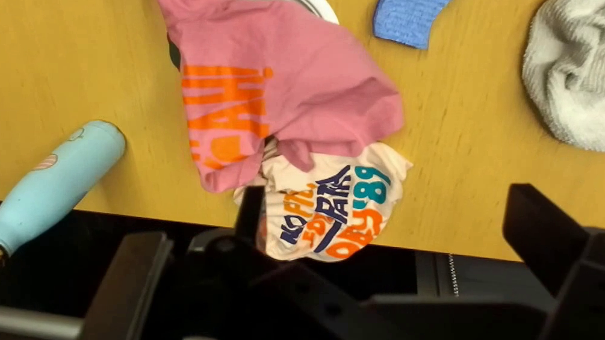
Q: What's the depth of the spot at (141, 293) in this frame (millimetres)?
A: 96
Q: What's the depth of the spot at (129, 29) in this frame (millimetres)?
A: 565
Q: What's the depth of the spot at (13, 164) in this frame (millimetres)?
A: 744
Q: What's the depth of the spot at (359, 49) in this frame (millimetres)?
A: 484
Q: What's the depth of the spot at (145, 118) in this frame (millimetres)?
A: 640
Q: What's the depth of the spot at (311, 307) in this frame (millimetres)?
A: 86
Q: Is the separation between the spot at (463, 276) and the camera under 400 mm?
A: No.
